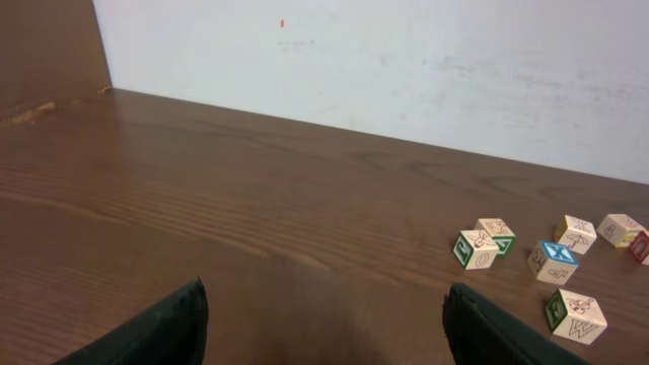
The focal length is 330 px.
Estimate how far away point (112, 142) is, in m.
0.48
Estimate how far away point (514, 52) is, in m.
0.50
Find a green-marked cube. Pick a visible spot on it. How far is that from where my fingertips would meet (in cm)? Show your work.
Where the fingertips would meet: pixel (323, 299), depth ≈ 9.5 cm
Green-marked cube: pixel (492, 224), depth ≈ 36.5 cm
Ahead = object depth − fingertip depth = 36.5 − 9.5 = 27.0 cm
Right of the fingertips ≈ 18.5 cm
Down from the fingertips ≈ 1.2 cm
Total distance = √(ahead² + right² + down²) = √(27.0² + 18.5² + 1.2²) = 32.8 cm
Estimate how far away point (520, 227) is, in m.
0.42
